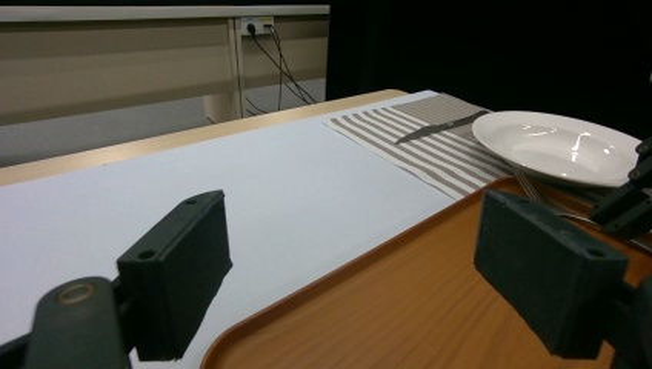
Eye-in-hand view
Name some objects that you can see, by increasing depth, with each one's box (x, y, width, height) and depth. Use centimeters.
1. brown wooden tray: [201, 191, 451, 178]; 24.8 cm
2. silver fork: [512, 165, 140, 89]; 40.5 cm
3. striped placemat: [326, 94, 185, 106]; 44.2 cm
4. white plate: [472, 111, 168, 77]; 45.6 cm
5. silver knife: [395, 111, 94, 34]; 52.2 cm
6. white power outlet: [241, 17, 33, 18]; 153.9 cm

